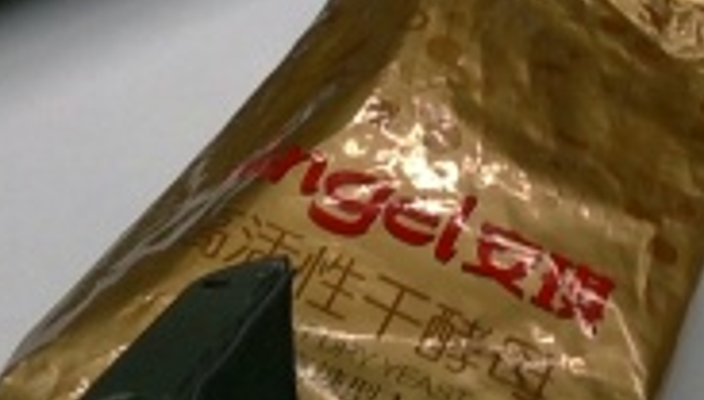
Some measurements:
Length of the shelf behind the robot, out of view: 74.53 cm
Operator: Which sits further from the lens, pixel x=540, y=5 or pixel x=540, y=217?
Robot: Pixel x=540, y=5
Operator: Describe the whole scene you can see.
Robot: A shiny gold packet with red and brown lettering, including Chinese characters, fills most of the view. It rests against a plain pale grey background, and a dark, angular gripper finger reaches in from the bottom, covering part of the text.
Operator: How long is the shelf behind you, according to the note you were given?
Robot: The shelf is 74.53 cm long.
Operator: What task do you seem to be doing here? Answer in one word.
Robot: Grasping
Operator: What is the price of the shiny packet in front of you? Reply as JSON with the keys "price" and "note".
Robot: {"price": null, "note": "The photo doesn't show the price, so I can't tell."}
